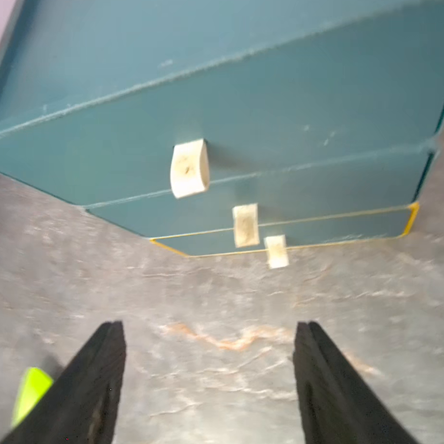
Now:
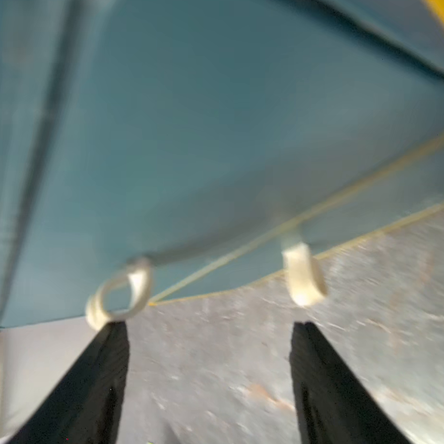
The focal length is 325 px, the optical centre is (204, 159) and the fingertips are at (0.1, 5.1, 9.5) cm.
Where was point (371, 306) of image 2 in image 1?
[288, 284]
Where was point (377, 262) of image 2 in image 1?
[299, 261]
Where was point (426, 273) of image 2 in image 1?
[324, 272]
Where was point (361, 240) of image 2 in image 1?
[295, 248]
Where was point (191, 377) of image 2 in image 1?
[103, 316]
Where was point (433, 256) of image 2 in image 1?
[330, 265]
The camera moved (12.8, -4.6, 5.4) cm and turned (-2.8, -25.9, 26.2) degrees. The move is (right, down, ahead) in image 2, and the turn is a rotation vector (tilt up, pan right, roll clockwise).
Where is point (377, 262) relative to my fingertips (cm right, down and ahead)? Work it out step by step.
In image 1: (299, 261)
Lens distortion: small
Without the rotation = (299, 261) rotated by (2.8, 25.9, -26.2) degrees = (540, 165)
Disparity in x = 540 - 377 = 163 px
Pixels from centre = 540 - 204 = 336 px
Depth = (focal length * move right - pixels from centre * move ahead) / disparity = (325 * 12.8 - 336 * 5.4) / 163 = (4160 - 1814.4) / 163 = 2345.6 / 163 = 14.4 cm
Right of the camera ~ 7.7 cm
Down from the camera ~ 4.3 cm
From the fingertips = (right, down, depth) - fingertips = (7.7, 4.3, 14.4) - (0.1, 5.1, 9.5) = (7.6, -0.8, 4.9) cm
Would closing now pinch that exact spot? no
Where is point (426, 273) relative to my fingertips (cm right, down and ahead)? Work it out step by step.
In image 1: (324, 272)
Lens distortion: small
Without the rotation = (324, 272) rotated by (2.8, 25.9, -26.2) degrees = (590, 165)
Disparity in x = 590 - 426 = 164 px
Pixels from centre = 590 - 204 = 386 px
Depth = (focal length * move right - pixels from centre * move ahead) / disparity = (325 * 12.8 - 386 * 5.4) / 164 = (4160 - 2084.4) / 164 = 2075.6 / 164 = 12.7 cm
Right of the camera ~ 8.7 cm
Down from the camera ~ 4.2 cm
From the fingertips = (right, down, depth) - fingertips = (8.7, 4.2, 12.7) - (0.1, 5.1, 9.5) = (8.6, -0.9, 3.2) cm
Would closing now pinch that exact spot? no
